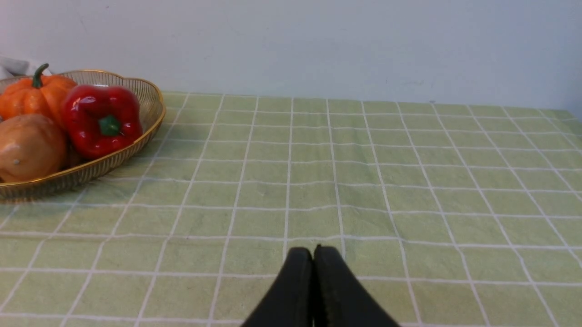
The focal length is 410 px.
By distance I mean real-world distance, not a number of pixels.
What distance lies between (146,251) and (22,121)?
171 mm

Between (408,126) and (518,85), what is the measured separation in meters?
0.18

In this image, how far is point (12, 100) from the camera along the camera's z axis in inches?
16.53

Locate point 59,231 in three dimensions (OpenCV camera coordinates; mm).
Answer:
(-203, 51, 351)

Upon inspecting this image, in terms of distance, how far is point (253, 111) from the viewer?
1.826 feet

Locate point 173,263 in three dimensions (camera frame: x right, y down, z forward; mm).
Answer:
(-99, 73, 325)

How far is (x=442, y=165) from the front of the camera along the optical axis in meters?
0.46

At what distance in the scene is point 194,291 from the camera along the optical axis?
0.30 meters

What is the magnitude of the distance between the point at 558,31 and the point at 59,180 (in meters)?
0.59

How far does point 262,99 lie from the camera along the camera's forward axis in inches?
23.06

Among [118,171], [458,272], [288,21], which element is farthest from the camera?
[288,21]

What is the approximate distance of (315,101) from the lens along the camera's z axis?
586 millimetres

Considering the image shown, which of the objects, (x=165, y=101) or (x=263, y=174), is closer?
(x=263, y=174)

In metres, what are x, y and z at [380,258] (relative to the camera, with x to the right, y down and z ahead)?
(0.066, 0.071, 0.335)

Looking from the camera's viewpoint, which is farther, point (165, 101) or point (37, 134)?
point (165, 101)

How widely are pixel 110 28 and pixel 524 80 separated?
55.9 centimetres

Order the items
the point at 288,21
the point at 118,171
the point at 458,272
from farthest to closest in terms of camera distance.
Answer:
the point at 288,21 → the point at 118,171 → the point at 458,272

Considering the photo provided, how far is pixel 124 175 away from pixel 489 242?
354mm

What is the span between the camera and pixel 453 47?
542mm

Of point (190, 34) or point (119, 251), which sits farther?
point (190, 34)

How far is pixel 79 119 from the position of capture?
15.51 inches

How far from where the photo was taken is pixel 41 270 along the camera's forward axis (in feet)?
1.03

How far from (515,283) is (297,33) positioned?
38.4cm
